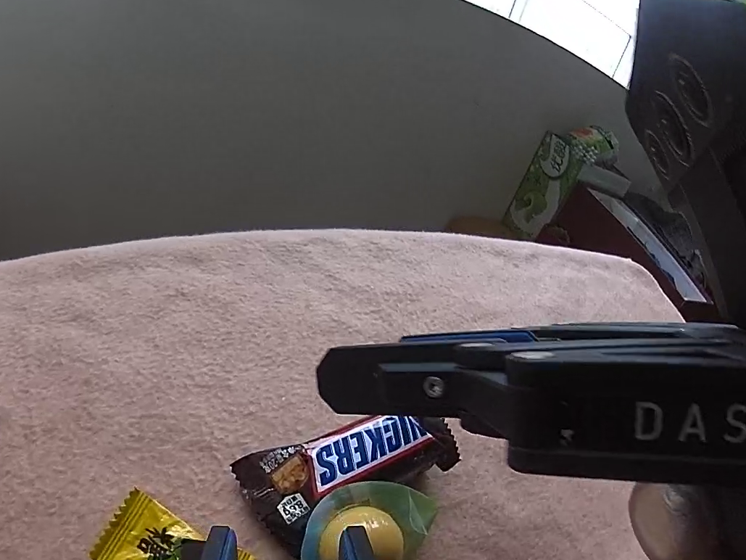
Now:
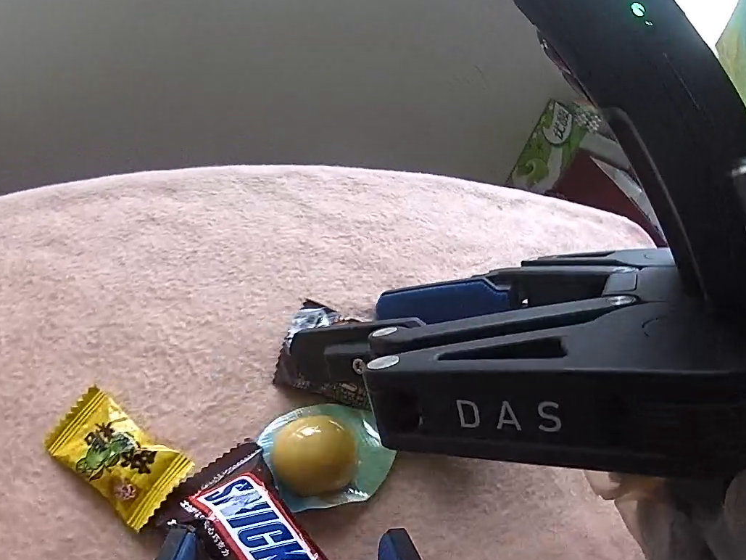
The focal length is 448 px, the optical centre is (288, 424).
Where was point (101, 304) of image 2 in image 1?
[138, 392]
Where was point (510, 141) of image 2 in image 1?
[508, 175]
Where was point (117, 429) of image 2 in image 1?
[175, 534]
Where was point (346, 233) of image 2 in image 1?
[376, 308]
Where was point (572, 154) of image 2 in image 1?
[570, 187]
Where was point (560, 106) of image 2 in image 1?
[557, 138]
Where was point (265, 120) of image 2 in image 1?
[269, 162]
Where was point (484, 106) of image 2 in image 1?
[483, 142]
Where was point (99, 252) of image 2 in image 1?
[130, 331]
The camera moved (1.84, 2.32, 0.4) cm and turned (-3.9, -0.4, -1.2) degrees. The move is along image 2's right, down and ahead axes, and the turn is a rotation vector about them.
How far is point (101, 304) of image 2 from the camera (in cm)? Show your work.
Same point in image 1: (138, 392)
Lens distortion: too large to triangulate
Depth by eye ≈ 16.7 cm
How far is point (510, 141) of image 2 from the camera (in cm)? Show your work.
Same point in image 1: (508, 175)
Lens distortion: too large to triangulate
Depth by eye ≈ 67.3 cm
